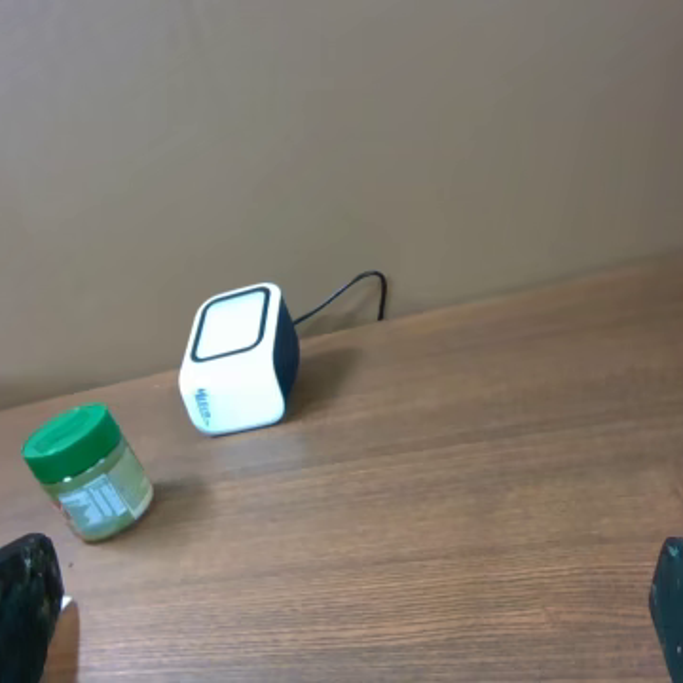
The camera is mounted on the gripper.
Input: Leave the rightmost of the two items and take the other. Which one gets taken, the green-lidded jar or the white barcode scanner?
Output: the green-lidded jar
Input: To shift the view from the green-lidded jar toward the white barcode scanner, should the camera pan right or left?
Output: right
Input: If the image is covered over from the top downward, is the green-lidded jar hidden before the white barcode scanner?
Output: no
Input: If you scatter-plot the objects' pixel coordinates on matplotlib's default y-up axes without inverting them, which of the green-lidded jar or the white barcode scanner is plotted higher?
Output: the green-lidded jar
